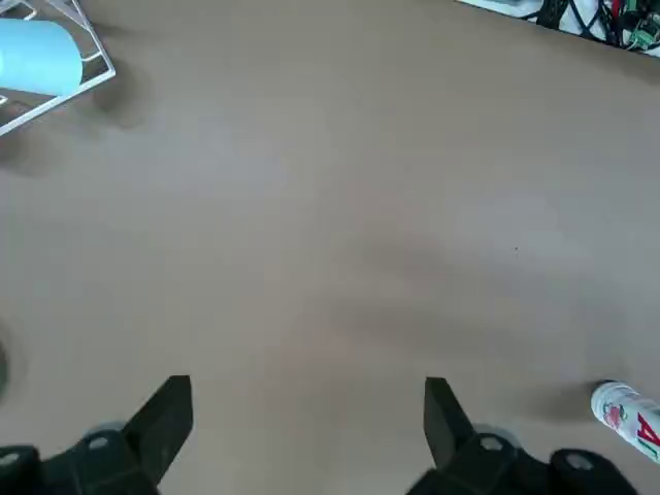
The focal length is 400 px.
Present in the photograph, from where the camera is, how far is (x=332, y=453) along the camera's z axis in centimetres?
60.3

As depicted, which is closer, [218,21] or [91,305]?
[218,21]

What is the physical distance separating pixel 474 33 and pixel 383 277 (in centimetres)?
35.4

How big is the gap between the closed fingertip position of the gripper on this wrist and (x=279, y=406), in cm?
47.6

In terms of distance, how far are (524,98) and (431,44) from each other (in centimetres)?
14.7

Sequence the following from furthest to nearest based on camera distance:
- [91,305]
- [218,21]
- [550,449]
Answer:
[550,449], [91,305], [218,21]

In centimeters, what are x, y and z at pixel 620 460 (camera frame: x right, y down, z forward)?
(44.7, 32.1, 61.5)

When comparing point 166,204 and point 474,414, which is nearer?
point 166,204

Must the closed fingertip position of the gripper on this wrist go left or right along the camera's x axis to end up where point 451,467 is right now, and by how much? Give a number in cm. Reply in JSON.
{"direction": "right", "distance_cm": 3.3}

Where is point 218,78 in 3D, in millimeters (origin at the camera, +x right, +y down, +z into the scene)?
(-153, -234, 534)

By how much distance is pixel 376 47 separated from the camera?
1.751 feet

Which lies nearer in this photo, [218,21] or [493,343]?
[218,21]

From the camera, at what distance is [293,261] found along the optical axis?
56.6 centimetres

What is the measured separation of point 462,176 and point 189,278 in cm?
41.0

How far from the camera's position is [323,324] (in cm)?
57.8

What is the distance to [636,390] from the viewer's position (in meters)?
0.60

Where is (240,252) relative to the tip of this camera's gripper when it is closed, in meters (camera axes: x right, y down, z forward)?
(-0.120, -0.052, 0.407)

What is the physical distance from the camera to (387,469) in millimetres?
608

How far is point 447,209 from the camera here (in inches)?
22.12

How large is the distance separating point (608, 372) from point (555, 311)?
0.13m

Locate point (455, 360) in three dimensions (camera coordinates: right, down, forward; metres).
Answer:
(0.182, 0.158, 0.589)

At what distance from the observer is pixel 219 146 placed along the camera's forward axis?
545 mm

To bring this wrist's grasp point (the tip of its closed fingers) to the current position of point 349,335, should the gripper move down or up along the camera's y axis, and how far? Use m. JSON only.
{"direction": "down", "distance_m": 0.069}

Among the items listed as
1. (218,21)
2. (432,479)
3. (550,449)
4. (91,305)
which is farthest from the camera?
(550,449)

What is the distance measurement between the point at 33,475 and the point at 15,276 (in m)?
0.60

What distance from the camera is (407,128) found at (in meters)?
0.55

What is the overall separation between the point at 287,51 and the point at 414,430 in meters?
0.57
